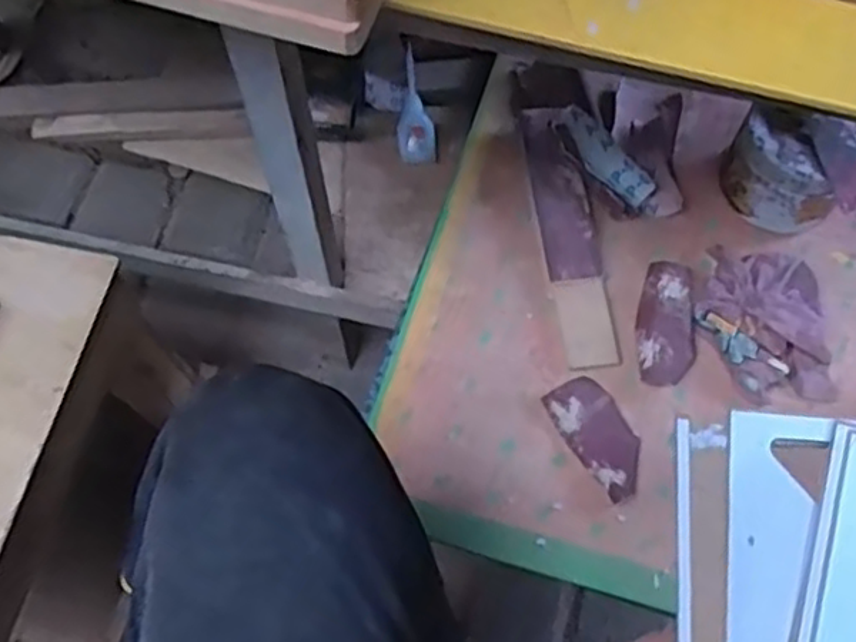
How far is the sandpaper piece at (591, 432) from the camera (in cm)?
65.0
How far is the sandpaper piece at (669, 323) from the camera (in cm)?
67.9
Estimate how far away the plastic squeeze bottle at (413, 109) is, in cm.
79.1
